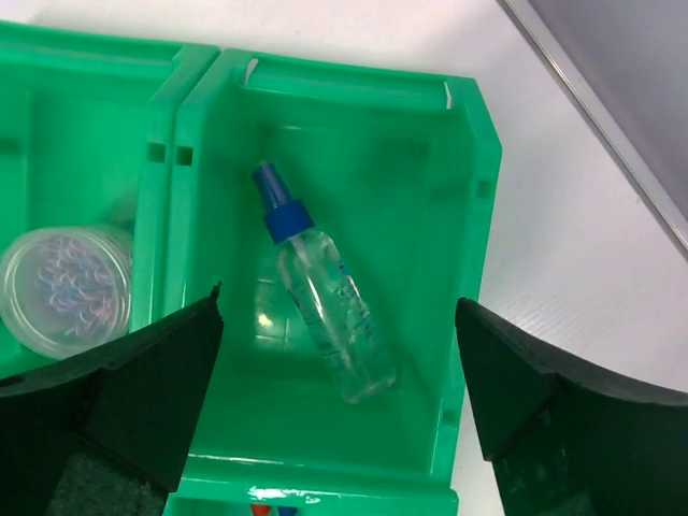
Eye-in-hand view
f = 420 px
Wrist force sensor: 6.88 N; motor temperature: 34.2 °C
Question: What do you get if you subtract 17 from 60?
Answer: It's 43

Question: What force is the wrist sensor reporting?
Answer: The wrist sensor is reporting 6.88 N.

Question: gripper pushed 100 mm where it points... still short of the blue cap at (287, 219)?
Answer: No

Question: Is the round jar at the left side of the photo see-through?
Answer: Yes, the round jar is see-through.

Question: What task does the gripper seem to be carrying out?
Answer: Picking up or placing a bottle in a bin

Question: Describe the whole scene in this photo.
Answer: Two dark gripper fingers reach over a green plastic bin that holds a clear bottle with a blue top. Another green bin to the left holds a round clear jar of small pale pieces, and part of a further bin shows at the bottom. The bins sit on a whitish surface, with a grey panel at the upper right.

